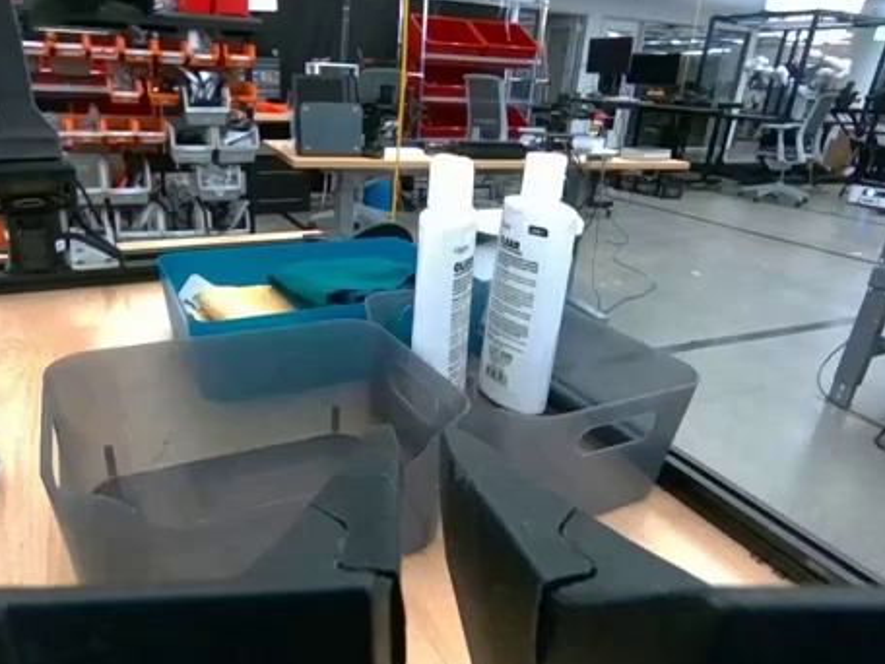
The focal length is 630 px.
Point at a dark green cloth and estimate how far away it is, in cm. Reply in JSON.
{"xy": [332, 282], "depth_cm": 55.9}
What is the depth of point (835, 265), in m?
4.100
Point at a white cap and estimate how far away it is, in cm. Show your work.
Pixel: (449, 167)
Edges: (449, 209), (452, 157)
Size in the image = sqrt((452 - 449)^2 + (209 - 157)^2) = 52 px
Physical size ≈ 3.1 cm
Distance = focal length * physical size / size in the image = 630 * 3.1 / 52 = 37.6 cm
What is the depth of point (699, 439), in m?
2.055
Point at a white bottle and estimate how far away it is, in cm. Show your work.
Pixel: (544, 226)
Edges: (493, 276), (565, 287)
Size in the image = sqrt((565 - 493)^2 + (287 - 276)^2) = 73 px
Physical size ≈ 5.0 cm
Distance = focal length * physical size / size in the image = 630 * 5.0 / 73 = 43.2 cm
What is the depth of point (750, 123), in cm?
509.1
